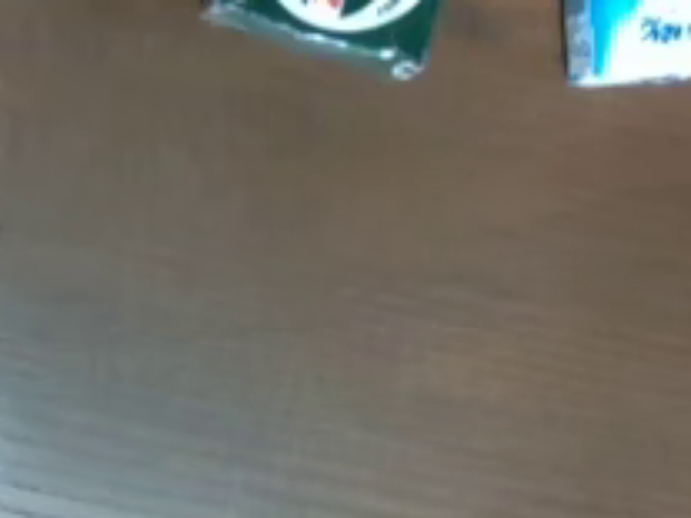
**Is distance camera to the spot at pixel (639, 489) smaller than 20 inches?**
yep

**For the log: distance between the spot at pixel (685, 65) and the spot at pixel (652, 352)?**
3.7 inches

**From where this photo was taken, how far away is the spot at pixel (685, 65)?**
12.6 inches

**distance camera the spot at pixel (108, 245)**
12.5 inches

**Distance of the spot at pixel (255, 55) from the lens?**
12.6 inches

**Can you tell how far the spot at pixel (318, 369) is from the camera?**
13.2 inches

